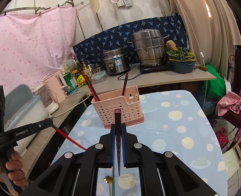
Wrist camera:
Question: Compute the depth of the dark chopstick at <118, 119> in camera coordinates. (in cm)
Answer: 11 centimeters.

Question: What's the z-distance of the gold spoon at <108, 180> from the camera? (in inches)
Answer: 9 inches.

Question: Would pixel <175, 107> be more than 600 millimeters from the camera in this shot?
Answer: No.

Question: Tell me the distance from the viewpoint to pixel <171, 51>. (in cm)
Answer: 64 centimeters.

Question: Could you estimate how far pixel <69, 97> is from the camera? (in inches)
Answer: 31 inches.

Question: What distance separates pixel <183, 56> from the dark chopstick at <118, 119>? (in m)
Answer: 0.70 meters.

